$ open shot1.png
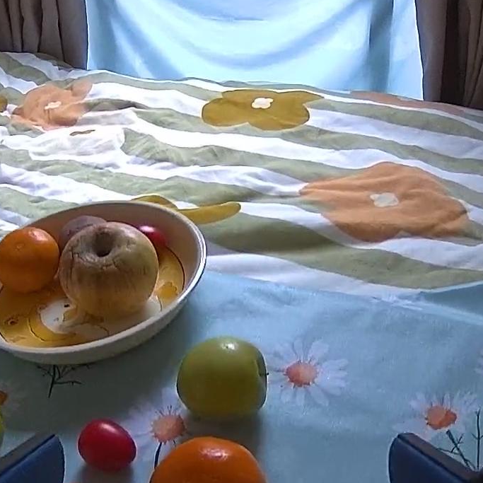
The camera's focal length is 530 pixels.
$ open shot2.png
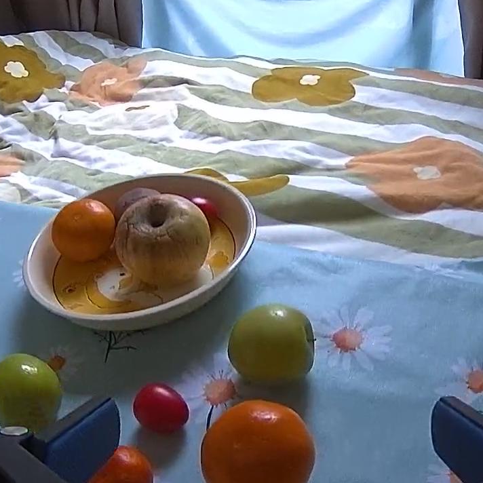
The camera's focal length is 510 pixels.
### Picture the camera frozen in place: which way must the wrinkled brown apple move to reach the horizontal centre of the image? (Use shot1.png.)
right

